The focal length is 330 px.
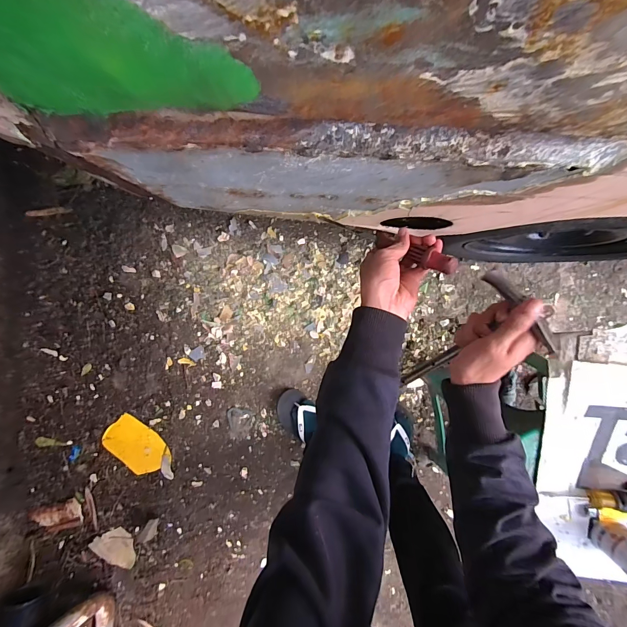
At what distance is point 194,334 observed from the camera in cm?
103.8

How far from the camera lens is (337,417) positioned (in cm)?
34.1

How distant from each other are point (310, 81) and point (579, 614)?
1.576ft

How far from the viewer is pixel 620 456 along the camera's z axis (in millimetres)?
596

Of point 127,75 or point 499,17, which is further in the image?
point 127,75

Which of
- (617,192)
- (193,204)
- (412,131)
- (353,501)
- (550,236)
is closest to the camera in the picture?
(412,131)

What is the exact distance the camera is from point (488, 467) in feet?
1.157

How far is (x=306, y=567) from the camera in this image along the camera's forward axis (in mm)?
260

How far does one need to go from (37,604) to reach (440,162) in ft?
5.027

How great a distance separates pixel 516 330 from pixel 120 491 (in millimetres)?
1229

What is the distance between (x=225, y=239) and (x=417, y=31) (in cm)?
94.2

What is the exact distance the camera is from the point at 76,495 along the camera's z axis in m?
1.012

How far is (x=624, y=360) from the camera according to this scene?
579mm

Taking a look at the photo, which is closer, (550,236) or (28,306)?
(550,236)

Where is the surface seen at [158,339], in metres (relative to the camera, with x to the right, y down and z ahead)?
(-0.496, 0.088, 1.035)

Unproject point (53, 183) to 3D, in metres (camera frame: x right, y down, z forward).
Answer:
(-0.844, -0.415, 1.069)

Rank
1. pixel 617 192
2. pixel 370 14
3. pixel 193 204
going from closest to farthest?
pixel 370 14 → pixel 617 192 → pixel 193 204

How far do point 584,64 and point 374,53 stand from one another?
0.349 feet

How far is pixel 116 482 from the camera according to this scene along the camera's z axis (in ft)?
3.392

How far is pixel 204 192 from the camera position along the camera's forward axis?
433mm

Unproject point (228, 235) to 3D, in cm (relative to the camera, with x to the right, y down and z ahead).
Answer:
(-26.8, -23.9, 104.4)

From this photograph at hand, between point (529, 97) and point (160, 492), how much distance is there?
4.092ft

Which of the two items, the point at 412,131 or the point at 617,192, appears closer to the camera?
the point at 412,131
